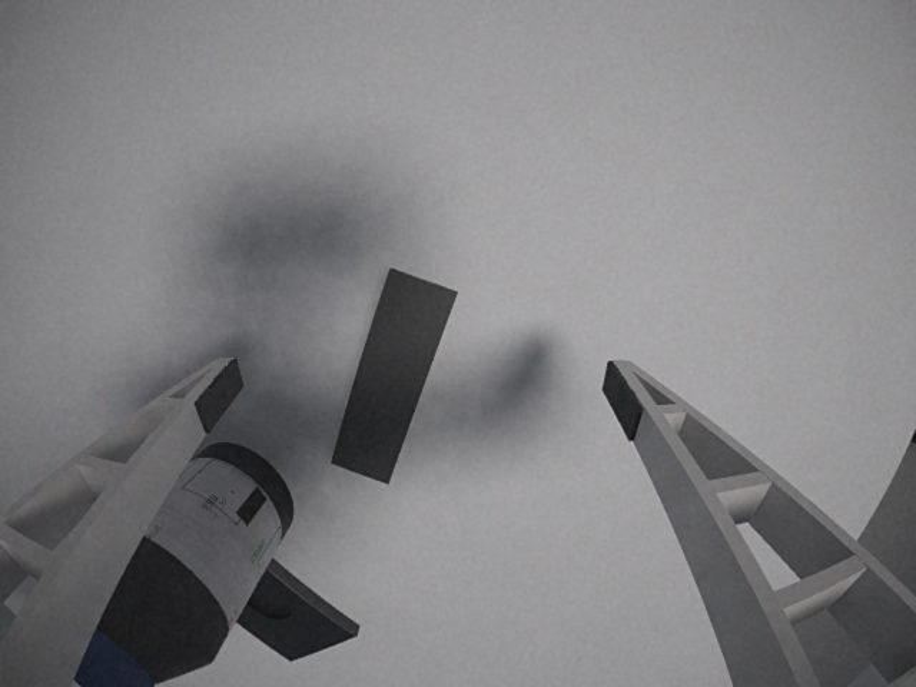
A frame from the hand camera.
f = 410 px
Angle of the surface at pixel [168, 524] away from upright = 0 degrees
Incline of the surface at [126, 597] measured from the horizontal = 59 degrees
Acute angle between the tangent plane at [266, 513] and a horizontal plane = 90 degrees
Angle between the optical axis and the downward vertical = 13 degrees
